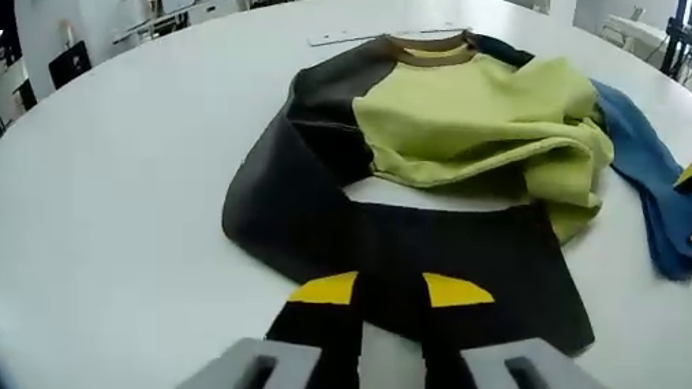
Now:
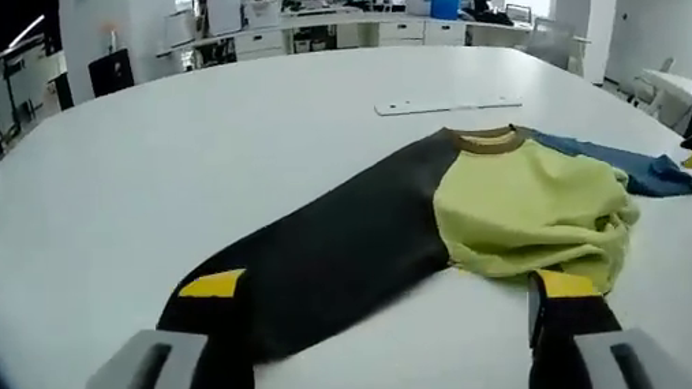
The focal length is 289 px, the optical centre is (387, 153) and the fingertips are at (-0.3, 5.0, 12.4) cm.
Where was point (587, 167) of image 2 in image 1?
[549, 65]
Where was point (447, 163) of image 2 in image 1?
[380, 75]
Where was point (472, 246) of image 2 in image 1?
[404, 152]
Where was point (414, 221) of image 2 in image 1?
[331, 130]
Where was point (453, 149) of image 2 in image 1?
[389, 60]
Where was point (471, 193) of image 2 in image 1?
[407, 99]
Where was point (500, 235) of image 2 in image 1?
[440, 137]
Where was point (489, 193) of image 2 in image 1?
[428, 99]
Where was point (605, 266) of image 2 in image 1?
[585, 163]
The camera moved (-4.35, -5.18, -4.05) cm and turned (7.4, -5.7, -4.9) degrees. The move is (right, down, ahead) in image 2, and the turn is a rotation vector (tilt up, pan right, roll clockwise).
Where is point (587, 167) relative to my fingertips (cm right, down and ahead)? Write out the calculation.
In image 1: (549, 65)
Lens distortion: too large to triangulate
Depth ~ 24.4 cm
Right of the camera ~ 20.5 cm
Down from the camera ~ 1.4 cm
From the fingertips = (right, down, depth) - fingertips = (20.5, 1.4, 24.4) - (-0.3, 5.0, 12.4) = (20.8, -3.6, 12.0) cm
Between the fingers? no
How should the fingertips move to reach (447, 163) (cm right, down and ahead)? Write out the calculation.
In image 1: (380, 75)
Lens distortion: small
With the camera's turn undone = (380, 75) rotated by (-7.4, 5.7, 4.9) degrees = (414, 115)
Disparity in y = 115 - 163 = -48 px
Pixels from centre = 115 - 153 = -38 px
Depth = (focal length * move down - pixels from centre * move ahead) / disparity = (289 * (-5.18) - (-38) * (-4.05)) / (-48) = (-1497.02 - 153.9) / (-48) = -1650.92 / (-48) = 34.4 cm
Right of the camera = (x - centre x) * depth / focal length = (447 - 387) * 34.4 / 289 = 7.1 cm
Down from the camera = (y - centre y) * depth / focal length = (163 - 153) * 34.4 / 289 = 1.2 cm
From the fingertips = (right, down, depth) - fingertips = (7.1, 1.2, 34.4) - (-0.3, 5.0, 12.4) = (7.4, -3.8, 22.0) cm
Between the fingers? no
